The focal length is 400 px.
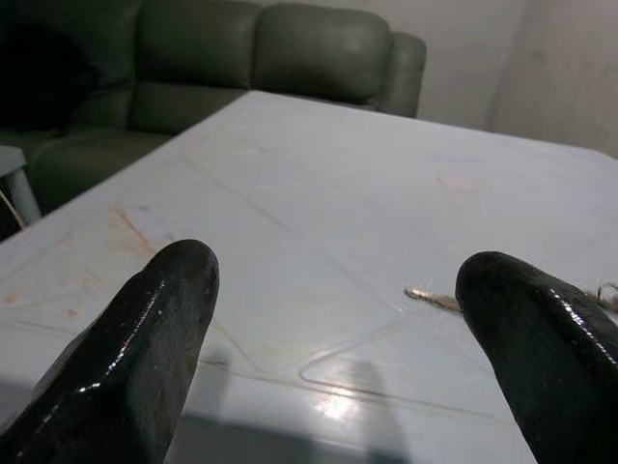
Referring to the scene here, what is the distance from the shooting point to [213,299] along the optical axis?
0.10 metres

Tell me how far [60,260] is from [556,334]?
0.991 ft

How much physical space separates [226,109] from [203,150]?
31.5cm

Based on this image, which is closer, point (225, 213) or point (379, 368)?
point (379, 368)

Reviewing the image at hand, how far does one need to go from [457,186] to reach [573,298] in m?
0.47

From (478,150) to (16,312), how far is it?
79.6 centimetres

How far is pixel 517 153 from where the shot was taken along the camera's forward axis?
81.5 cm

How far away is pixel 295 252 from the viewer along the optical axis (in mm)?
320

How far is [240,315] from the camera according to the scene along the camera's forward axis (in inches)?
9.79

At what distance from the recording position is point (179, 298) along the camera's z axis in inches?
2.95

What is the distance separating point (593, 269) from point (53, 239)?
0.46m

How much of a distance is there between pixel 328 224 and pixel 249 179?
124 mm

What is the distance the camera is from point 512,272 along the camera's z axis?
0.276ft

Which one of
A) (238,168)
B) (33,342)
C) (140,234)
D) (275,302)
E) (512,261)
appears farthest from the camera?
(238,168)

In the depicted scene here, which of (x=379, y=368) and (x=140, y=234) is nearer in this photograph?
(x=379, y=368)

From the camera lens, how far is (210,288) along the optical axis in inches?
3.78

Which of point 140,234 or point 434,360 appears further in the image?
point 140,234

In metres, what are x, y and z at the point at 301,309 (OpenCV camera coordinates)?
(-0.007, 0.050, 0.260)

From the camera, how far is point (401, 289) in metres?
0.29

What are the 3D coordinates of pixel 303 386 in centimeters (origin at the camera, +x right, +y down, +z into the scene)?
(-0.4, 8.1, 20.9)

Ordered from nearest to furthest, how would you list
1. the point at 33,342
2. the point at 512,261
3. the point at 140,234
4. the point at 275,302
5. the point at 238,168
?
1. the point at 512,261
2. the point at 33,342
3. the point at 275,302
4. the point at 140,234
5. the point at 238,168

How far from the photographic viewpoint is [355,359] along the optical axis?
23.0cm

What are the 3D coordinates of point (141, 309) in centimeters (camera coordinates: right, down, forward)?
(-2.9, 1.3, 6.7)
